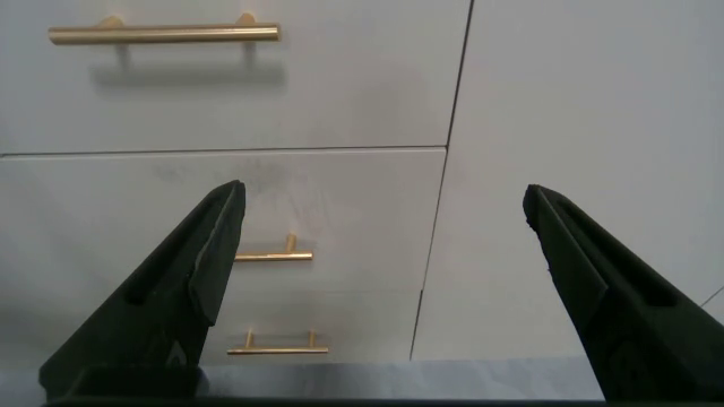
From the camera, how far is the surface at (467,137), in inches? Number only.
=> 12.0
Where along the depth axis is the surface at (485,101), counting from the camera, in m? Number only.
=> 0.282
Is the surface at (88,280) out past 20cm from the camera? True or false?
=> True.
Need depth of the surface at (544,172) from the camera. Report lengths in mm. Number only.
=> 335
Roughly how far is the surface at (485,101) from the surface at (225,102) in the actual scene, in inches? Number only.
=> 7.8
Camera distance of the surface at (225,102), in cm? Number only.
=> 28.1
